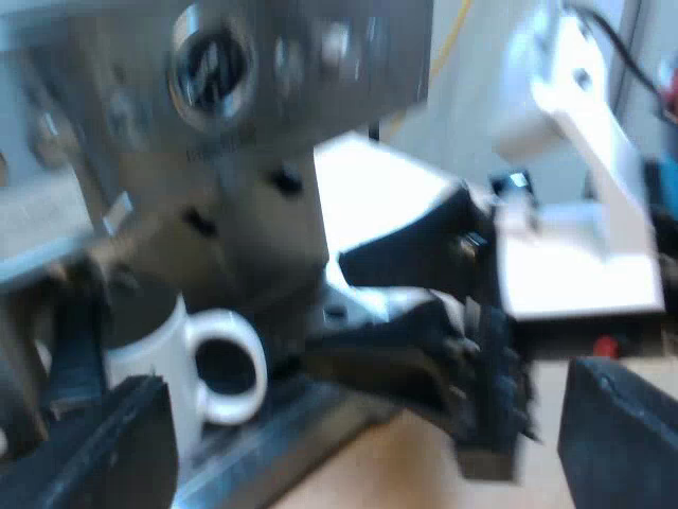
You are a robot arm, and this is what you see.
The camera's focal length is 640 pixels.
Input: I want to know how far the point at (485, 168) is from the camera. (in centimeters) Roughly is fine.
Output: 151
Input: What's the length of the vector from the point at (485, 168) to the point at (309, 86), in centimeters? Roughly is fine.
Output: 124
Input: how far away is the point at (429, 123) from the camera in this shot
(in centimeters) Roughly is fine.
Output: 152
Input: Of the point at (191, 478) and the point at (309, 86), which lies nearer to the camera?
Output: point at (309, 86)
Input: Work out how far the point at (429, 123) is from the point at (237, 492). (in centimeters) Roughly is fine.
Output: 126
Input: By how much does the camera's distance to the point at (237, 492) exceed its distance to the point at (47, 155), in centimeters? Roughly is fine.
Output: 15
